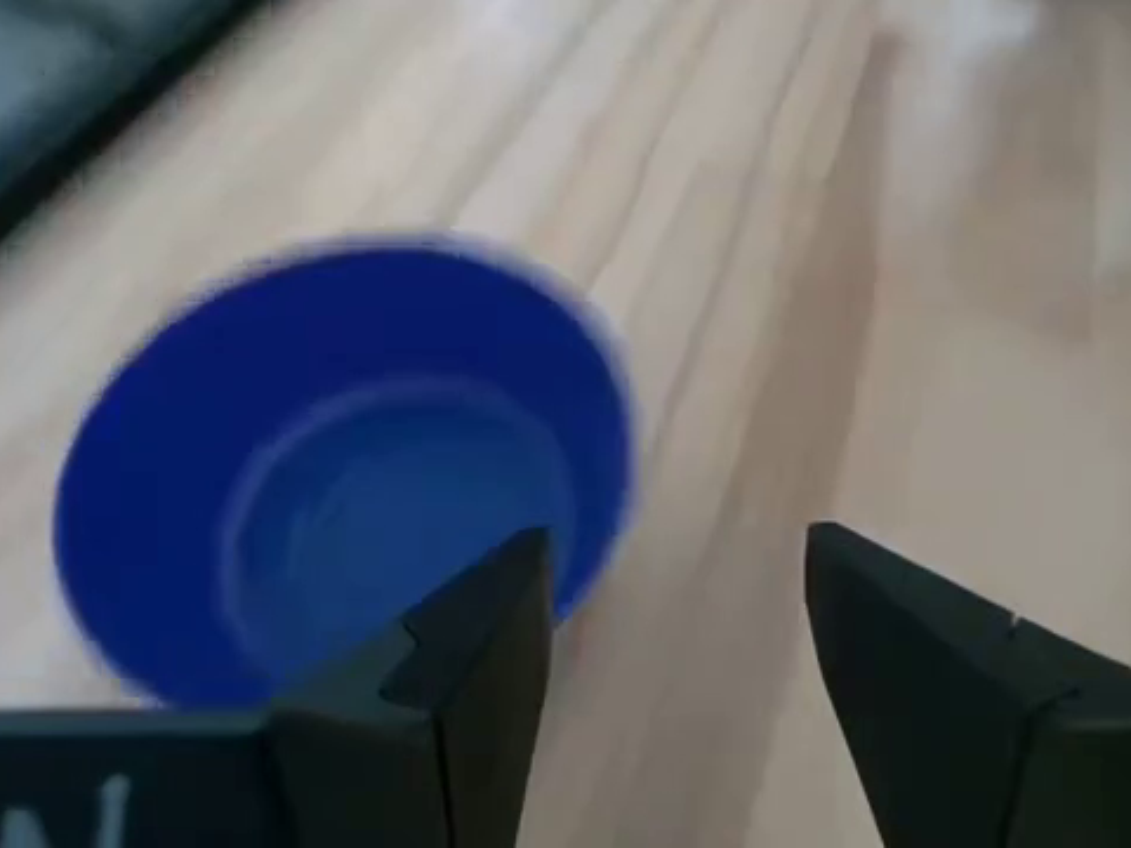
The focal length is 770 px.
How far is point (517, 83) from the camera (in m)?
0.309
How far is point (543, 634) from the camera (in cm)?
9.5
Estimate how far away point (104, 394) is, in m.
0.169
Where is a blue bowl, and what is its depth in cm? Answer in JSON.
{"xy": [366, 415], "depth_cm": 21.7}
